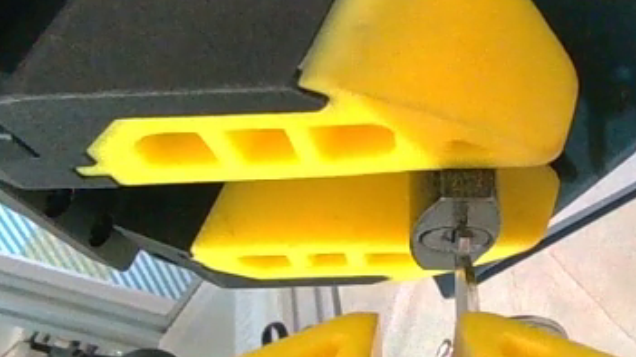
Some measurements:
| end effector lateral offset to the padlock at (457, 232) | Right by 0.2 in |
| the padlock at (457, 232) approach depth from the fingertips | 0.7 in |
